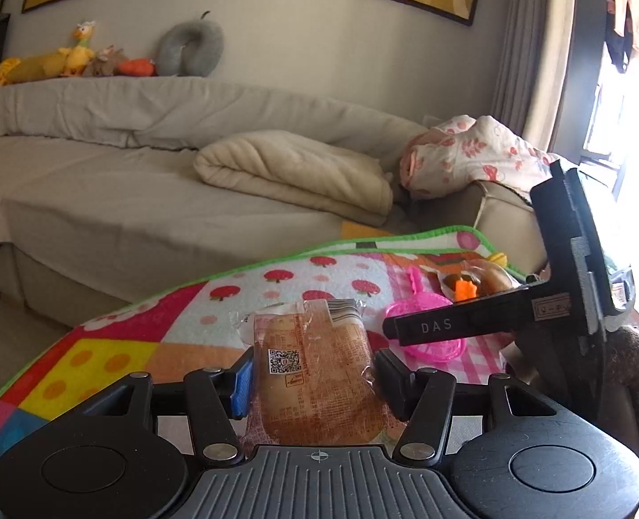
(1) distance the play mat located at [107, 359] and pixel [497, 14]
Report lengths in millimetres. Answer in a sentence.
Solution: It's about 1639 millimetres.
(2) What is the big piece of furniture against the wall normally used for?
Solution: It is used for sitting or lying down on.
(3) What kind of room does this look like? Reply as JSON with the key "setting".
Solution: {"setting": "living room"}
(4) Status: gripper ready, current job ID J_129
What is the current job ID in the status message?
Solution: J_129
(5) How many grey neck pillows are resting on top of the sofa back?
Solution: One neck pillow
